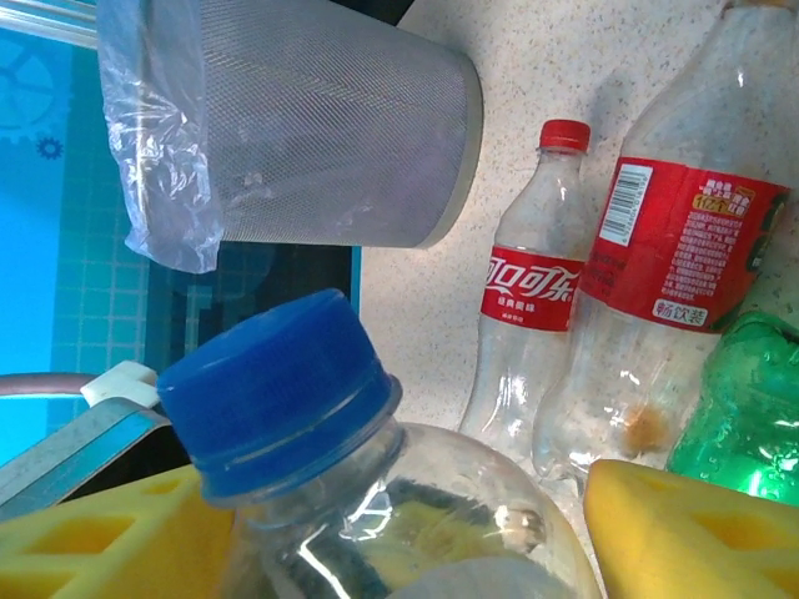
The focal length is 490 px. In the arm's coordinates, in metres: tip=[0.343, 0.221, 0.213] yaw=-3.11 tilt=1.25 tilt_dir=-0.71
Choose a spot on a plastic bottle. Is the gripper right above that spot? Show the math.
Plastic bottle: at (705, 171)
Where the gripper would land: right of the image
Error right in the image ≈ -0.020 m
Error up in the image ≈ 0.105 m
Image right, in the arm's axes = (cos(yaw), sin(yaw)) = (cos(-3.11), sin(-3.11)) = (-1.000, -0.032)
Image up, in the arm's axes = (-sin(yaw), cos(yaw)) = (0.032, -1.000)
Move = error right × image right + error up × image up = -0.020 × (-1.000, -0.032) + 0.105 × (0.032, -1.000) = (0.023, -0.104) m
New position = tip + move = (0.343, 0.221) + (0.023, -0.104) = (0.366, 0.117) m
Distance to move = √(0.023² + (-0.104)²) = 0.107 m
Lined up (within 0.02 m)? 0.107 ≥ 0.02, so no
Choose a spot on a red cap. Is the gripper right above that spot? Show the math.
Red cap: at (558, 134)
Where the gripper would land: right of the image
Error right in the image ≈ -0.114 m
Error up in the image ≈ 0.181 m
Image right, in the arm's axes = (cos(yaw), sin(yaw)) = (cos(-3.11), sin(-3.11)) = (-1.000, -0.032)
Image up, in the arm's axes = (-sin(yaw), cos(yaw)) = (0.032, -1.000)
Move = error right × image right + error up × image up = -0.114 × (-1.000, -0.032) + 0.181 × (0.032, -1.000) = (0.120, -0.177) m
New position = tip + move = (0.343, 0.221) + (0.120, -0.177) = (0.463, 0.044) m
Distance to move = √(0.120² + (-0.177)²) = 0.214 m
Lined up (within 0.02 m)? 0.214 ≥ 0.02, so no
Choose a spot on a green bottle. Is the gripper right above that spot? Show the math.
Green bottle: at (739, 442)
Where the gripper would land: right of the image
Error right in the image ≈ -0.029 m
Error up in the image ≈ 0.003 m
Image right, in the arm's axes = (cos(yaw), sin(yaw)) = (cos(-3.11), sin(-3.11)) = (-1.000, -0.032)
Image up, in the arm's axes = (-sin(yaw), cos(yaw)) = (0.032, -1.000)
Move = error right × image right + error up × image up = -0.029 × (-1.000, -0.032) + 0.003 × (0.032, -1.000) = (0.029, -0.002) m
New position = tip + move = (0.343, 0.221) + (0.029, -0.002) = (0.372, 0.219) m
Distance to move = √(0.029² + (-0.002)²) = 0.029 m
Lined up (within 0.02 m)? 0.029 ≥ 0.02, so no
